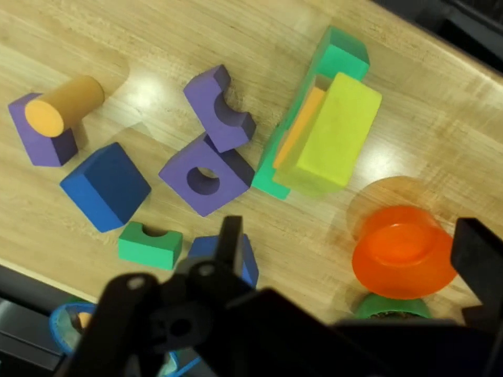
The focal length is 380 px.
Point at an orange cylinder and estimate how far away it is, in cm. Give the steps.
Location: (67, 104)
Opposite edges: (30, 125), (101, 87)
Size in pixels = √((101 - 30)² + (125 - 87)²) = 81 px
Physical size ≈ 8.3 cm
Depth = focal length × physical size / size in pixels = 380 × 8.3 / 81 = 38.9 cm
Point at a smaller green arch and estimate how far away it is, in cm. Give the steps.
Location: (151, 250)
Opposite edges: (119, 238), (179, 252)
Size in pixels = √((179 - 119)² + (252 - 238)²) = 62 px
Physical size ≈ 8.0 cm
Depth = focal length × physical size / size in pixels = 380 × 8.0 / 62 = 49.0 cm
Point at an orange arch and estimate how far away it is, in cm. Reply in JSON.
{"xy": [299, 128], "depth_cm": 29.4}
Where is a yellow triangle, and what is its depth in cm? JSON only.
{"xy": [342, 133], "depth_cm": 26.6}
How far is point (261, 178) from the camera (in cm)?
36.9
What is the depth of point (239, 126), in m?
0.386
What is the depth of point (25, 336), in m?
2.530
